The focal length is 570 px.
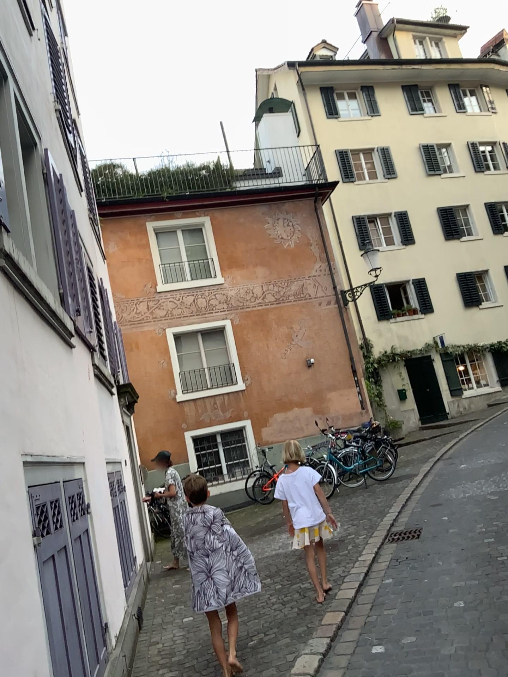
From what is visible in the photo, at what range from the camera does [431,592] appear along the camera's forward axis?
13.8 ft

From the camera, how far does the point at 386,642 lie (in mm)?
3594

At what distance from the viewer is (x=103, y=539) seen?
14.1 feet

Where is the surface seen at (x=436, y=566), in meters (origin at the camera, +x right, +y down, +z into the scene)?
(1.50, 1.90, 4.69)

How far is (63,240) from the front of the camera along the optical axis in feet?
14.2

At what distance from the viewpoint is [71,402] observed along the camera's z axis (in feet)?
12.2

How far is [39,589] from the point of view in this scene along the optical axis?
2256mm

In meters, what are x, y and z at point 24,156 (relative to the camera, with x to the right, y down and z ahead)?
(-1.52, -1.19, 3.72)

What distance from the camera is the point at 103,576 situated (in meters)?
4.03

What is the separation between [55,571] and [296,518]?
96.7 inches

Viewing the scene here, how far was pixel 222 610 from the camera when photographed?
11.7ft

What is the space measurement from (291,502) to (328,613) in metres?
0.88

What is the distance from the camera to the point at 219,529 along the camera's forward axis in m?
3.67

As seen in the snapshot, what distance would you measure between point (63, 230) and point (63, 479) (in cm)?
209

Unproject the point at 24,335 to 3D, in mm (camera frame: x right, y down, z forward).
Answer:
(-1068, -3, 2615)
